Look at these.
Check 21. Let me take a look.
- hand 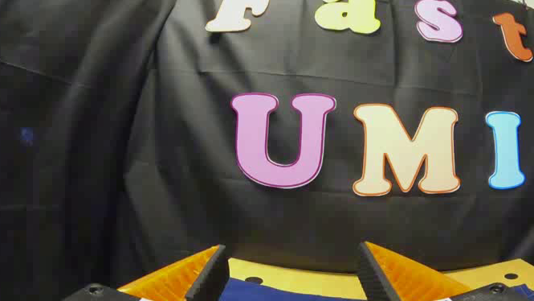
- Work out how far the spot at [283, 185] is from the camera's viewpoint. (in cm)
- The camera's distance to the spot at [283, 185] comes out to 75.6cm.
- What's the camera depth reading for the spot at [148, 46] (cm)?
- The spot at [148, 46] lies at roughly 88.4cm from the camera.
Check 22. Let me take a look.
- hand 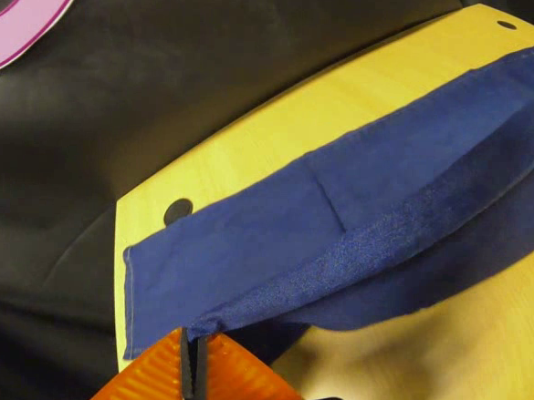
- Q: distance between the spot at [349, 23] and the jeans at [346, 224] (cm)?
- Measured point to point, the spot at [349, 23] and the jeans at [346, 224] are 40.2cm apart.
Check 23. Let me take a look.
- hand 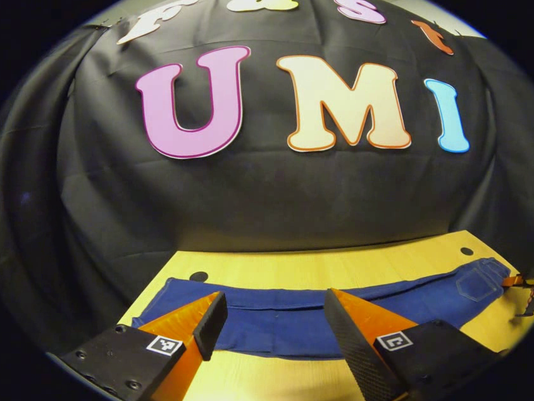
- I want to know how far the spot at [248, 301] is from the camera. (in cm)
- The estimated depth of the spot at [248, 301] from the camera is 40.8cm.
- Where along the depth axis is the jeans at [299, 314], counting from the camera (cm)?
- In camera coordinates, the jeans at [299, 314] have a depth of 35.4cm.
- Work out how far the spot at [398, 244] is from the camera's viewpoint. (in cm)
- The distance between the lens and the spot at [398, 244] is 55.2cm.
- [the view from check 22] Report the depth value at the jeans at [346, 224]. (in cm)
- From the lens, the jeans at [346, 224] are about 30.5cm away.
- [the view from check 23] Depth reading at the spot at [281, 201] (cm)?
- From where the picture was taken, the spot at [281, 201] is about 51.2cm away.
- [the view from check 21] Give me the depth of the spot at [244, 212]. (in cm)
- The spot at [244, 212] lies at roughly 80.2cm from the camera.
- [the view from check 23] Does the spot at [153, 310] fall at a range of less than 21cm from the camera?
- No
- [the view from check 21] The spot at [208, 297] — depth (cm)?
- Measured from the camera, the spot at [208, 297] is 10.5cm away.
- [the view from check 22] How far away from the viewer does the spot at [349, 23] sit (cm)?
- Measured from the camera, the spot at [349, 23] is 41.7cm away.
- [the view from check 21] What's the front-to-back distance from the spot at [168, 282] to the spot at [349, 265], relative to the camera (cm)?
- Behind the spot at [168, 282], at a greater camera distance, sits the spot at [349, 265], by 62.3cm.
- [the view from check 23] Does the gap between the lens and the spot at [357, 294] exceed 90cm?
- No
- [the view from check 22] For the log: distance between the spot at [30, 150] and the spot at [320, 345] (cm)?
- Straight-line distance, the spot at [30, 150] to the spot at [320, 345]: 50.2cm.
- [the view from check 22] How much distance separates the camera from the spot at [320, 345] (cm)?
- The image puts the spot at [320, 345] at a depth of 23.8cm.
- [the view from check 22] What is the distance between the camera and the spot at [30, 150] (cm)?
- Looking through the camera, the spot at [30, 150] is about 34.6cm away.
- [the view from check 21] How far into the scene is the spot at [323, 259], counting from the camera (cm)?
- Measured from the camera, the spot at [323, 259] is 74.6cm away.
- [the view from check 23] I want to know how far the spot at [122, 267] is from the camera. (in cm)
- Looking through the camera, the spot at [122, 267] is about 62.1cm away.
